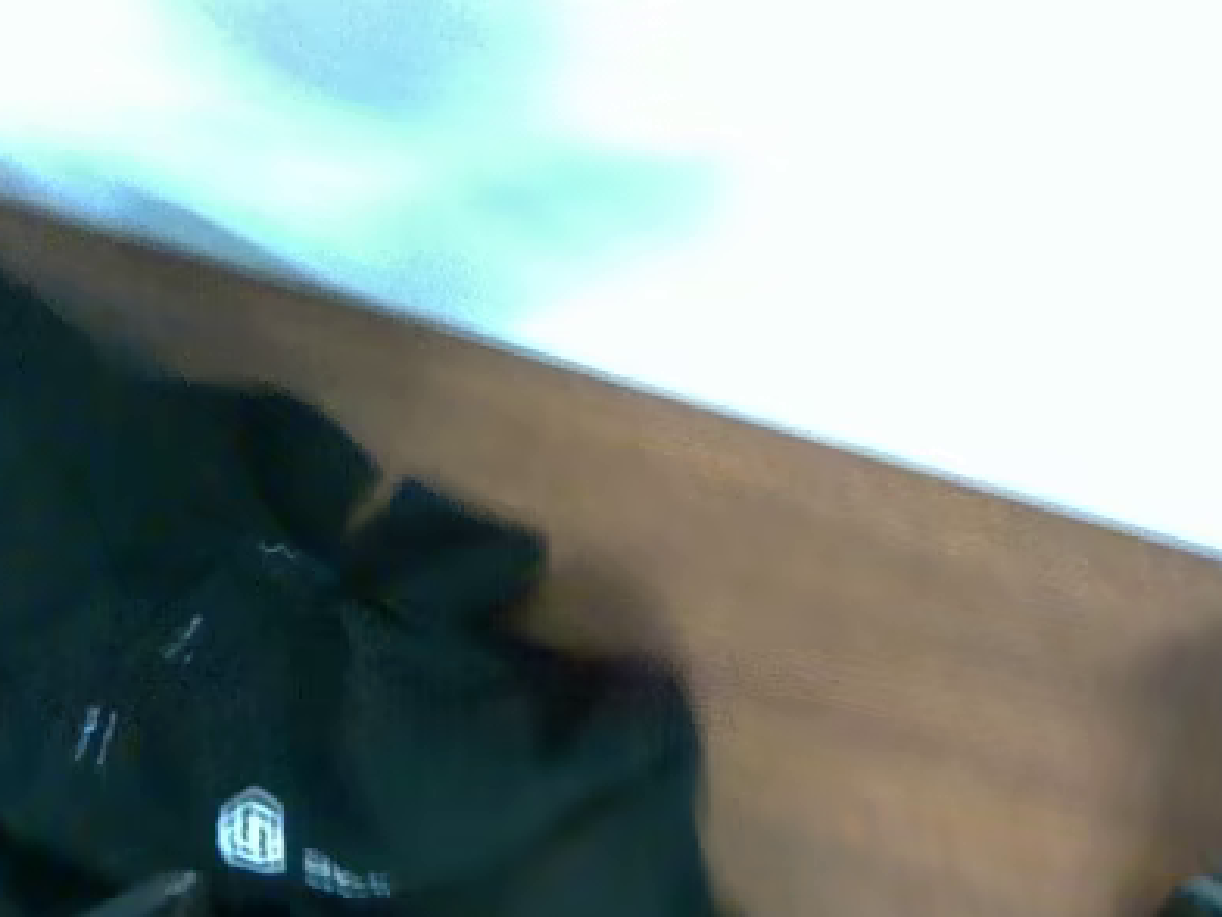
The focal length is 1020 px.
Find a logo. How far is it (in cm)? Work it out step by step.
Pixel: (247, 815)
Endpoints: (252, 787), (252, 871)
Apparent size = 871 - 787 = 84 px
Physical size ≈ 2.7 cm
Depth = focal length * physical size / apparent size = 1020 * 2.7 / 84 = 32.8 cm
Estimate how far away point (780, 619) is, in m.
0.382
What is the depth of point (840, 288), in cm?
32.7
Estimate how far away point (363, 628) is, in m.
0.339
